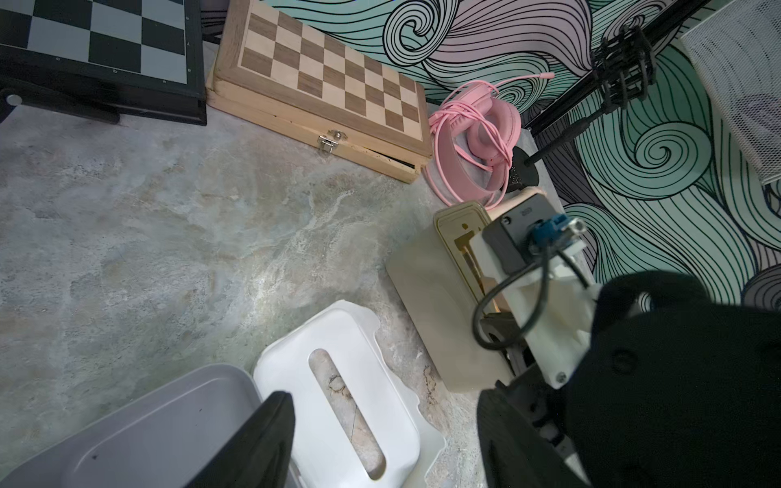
Right or left: which direction should I push the open grey tissue box seen at <147, 423> to widen its gap from the photo's centre line?
(A) left
(B) right
A
Starting from the middle of the photo, should the arm slide left or right to touch the open grey tissue box seen at <147, 423>?
(A) right
(B) left
B
